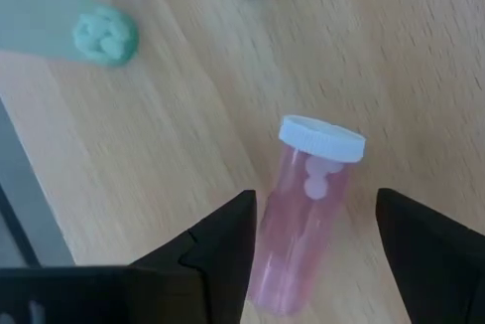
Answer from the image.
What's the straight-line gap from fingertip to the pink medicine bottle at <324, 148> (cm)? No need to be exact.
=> The pink medicine bottle at <324, 148> is located 3 cm from the end effector's fingertips.
